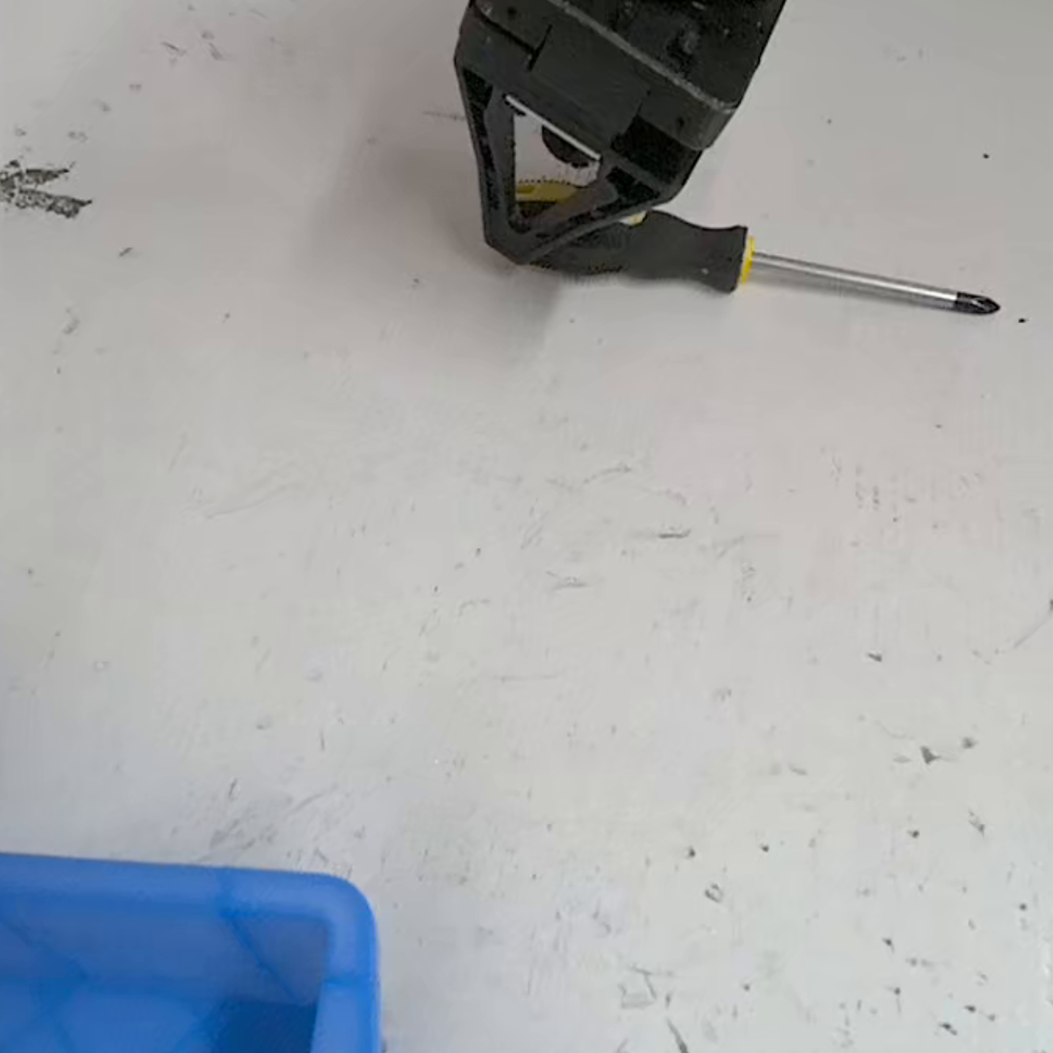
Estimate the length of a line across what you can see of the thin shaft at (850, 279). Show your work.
Actual size ≈ 7.3 cm
Opposite edges: (751, 262), (997, 305)
Apparent size = √((997 − 751)² + (305 − 262)²) = 250 px
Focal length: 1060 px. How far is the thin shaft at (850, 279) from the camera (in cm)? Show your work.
Depth = focal length × actual size / apparent size = 1060 × 7.3 / 250 = 31.0 cm
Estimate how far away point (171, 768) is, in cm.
26.4
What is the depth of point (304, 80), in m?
0.420
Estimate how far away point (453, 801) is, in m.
0.253
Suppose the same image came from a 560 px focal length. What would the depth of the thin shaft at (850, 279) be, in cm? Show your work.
Depth = focal length × actual size / apparent size = 560 × 7.3 / 250 = 16.4 cm
